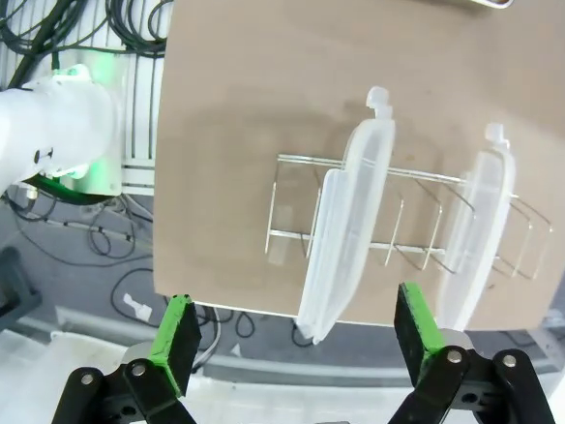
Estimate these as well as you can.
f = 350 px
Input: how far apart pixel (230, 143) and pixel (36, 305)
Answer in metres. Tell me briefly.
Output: About 1.7 m.
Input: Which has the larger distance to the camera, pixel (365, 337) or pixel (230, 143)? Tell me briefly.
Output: Looks like pixel (365, 337).
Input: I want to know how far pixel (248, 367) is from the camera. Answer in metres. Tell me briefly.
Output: I'd say 1.5 m.
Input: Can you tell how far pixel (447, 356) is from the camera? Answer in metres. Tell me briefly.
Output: Close to 0.1 m.
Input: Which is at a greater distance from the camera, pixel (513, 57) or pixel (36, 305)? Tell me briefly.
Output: It's pixel (36, 305).
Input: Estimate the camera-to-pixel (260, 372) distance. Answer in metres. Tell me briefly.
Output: I'd estimate 1.5 m.
